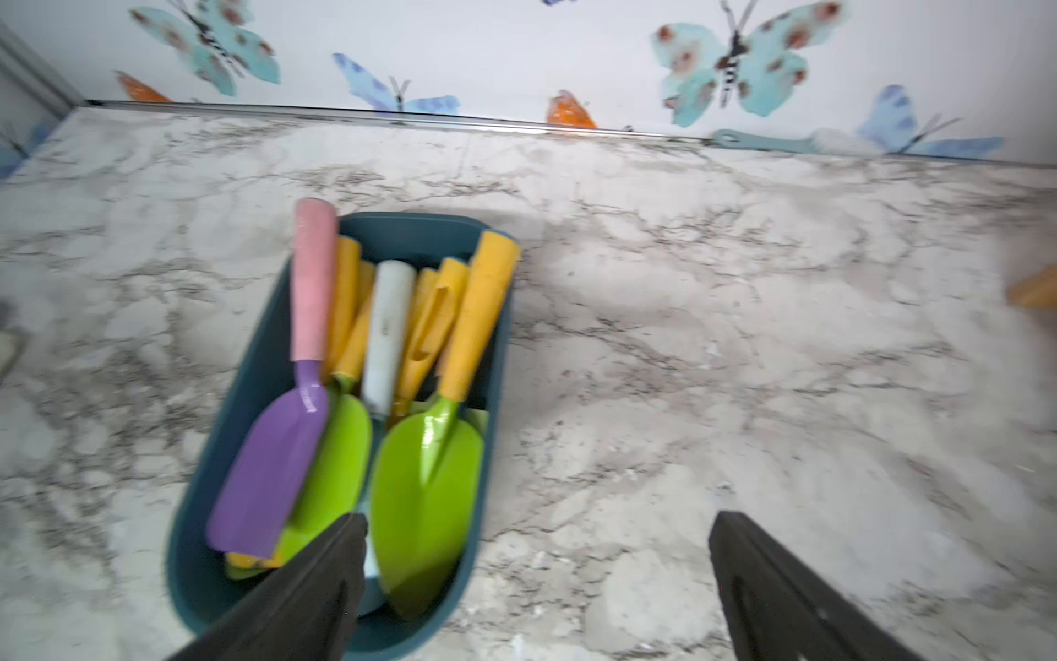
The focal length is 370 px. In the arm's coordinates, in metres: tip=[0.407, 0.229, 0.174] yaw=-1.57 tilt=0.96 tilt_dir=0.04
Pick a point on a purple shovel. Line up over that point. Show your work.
Purple shovel: pixel (262, 485)
Going straight down, the gripper lands at: (543, 542)
Error right in the picture ≈ -0.153 m
Error up in the picture ≈ 0.024 m
Picture right, in the arm's axes = (cos(yaw), sin(yaw)) = (cos(-1.57), sin(-1.57)) = (0.001, -1.000)
Picture up, in the arm's axes = (-sin(yaw), cos(yaw)) = (1.000, 0.001)
Move = error right × picture right + error up × picture up = -0.153 × (0.001, -1.000) + 0.024 × (1.000, 0.001) = (0.024, 0.153) m
Goal = tip + move = (0.407, 0.229) + (0.024, 0.153) = (0.431, 0.382) m
Length of the move = √(0.024² + 0.153²) = 0.155 m
Already lined up (within 0.02 m)? 0.155 ≥ 0.02, so no
